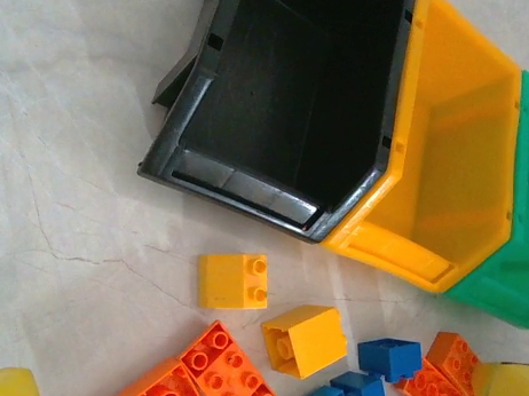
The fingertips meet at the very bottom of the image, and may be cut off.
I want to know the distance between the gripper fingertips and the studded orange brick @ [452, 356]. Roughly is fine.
31 centimeters.

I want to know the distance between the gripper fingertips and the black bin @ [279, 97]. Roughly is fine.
25 centimeters.

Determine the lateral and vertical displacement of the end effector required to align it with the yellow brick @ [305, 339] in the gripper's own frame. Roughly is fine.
3 centimeters right; 11 centimeters down.

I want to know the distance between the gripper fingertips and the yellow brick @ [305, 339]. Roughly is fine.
18 centimeters.

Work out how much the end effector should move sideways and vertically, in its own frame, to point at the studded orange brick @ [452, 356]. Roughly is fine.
15 centimeters right; 18 centimeters down.

